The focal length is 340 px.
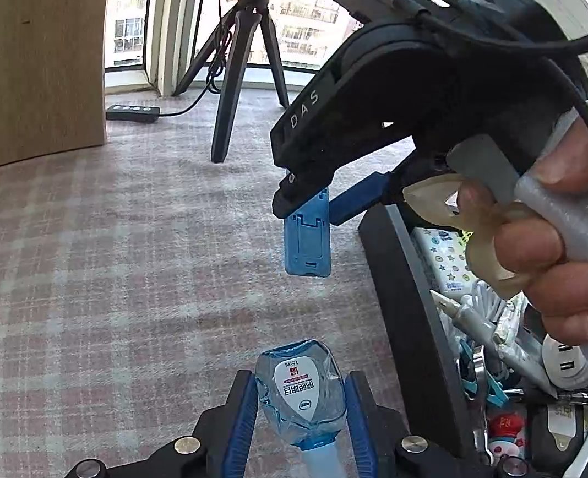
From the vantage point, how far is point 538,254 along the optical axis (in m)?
0.079

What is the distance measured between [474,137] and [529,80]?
34mm

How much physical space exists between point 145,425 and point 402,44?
0.208m

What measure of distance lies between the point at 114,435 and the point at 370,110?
20.0cm

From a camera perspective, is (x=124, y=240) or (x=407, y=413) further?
(x=124, y=240)

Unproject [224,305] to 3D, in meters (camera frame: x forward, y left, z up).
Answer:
(0.224, 0.047, -0.045)

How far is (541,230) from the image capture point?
0.256 feet

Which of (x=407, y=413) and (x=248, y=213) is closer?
(x=407, y=413)

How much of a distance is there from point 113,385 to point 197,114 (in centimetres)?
32.1

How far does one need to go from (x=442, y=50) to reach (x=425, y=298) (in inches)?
6.79

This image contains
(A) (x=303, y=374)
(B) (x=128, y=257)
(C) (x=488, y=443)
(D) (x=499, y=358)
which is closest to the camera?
(A) (x=303, y=374)

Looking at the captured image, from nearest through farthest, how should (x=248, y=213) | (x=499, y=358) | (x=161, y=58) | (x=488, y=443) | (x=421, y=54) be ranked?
1. (x=421, y=54)
2. (x=488, y=443)
3. (x=499, y=358)
4. (x=248, y=213)
5. (x=161, y=58)

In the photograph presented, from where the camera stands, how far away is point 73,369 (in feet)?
0.547

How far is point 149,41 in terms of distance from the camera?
0.361 m

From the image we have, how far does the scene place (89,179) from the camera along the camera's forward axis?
0.276 meters

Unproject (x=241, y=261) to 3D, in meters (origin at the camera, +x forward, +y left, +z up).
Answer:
(0.253, 0.039, -0.017)

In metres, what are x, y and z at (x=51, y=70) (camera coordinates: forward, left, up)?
(0.238, 0.233, 0.176)

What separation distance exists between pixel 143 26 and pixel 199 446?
0.479m

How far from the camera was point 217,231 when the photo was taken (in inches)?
10.52

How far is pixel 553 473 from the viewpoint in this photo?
0.136 m

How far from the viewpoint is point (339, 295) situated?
0.829 ft

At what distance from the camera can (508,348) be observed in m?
0.178

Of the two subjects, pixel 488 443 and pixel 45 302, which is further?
pixel 45 302
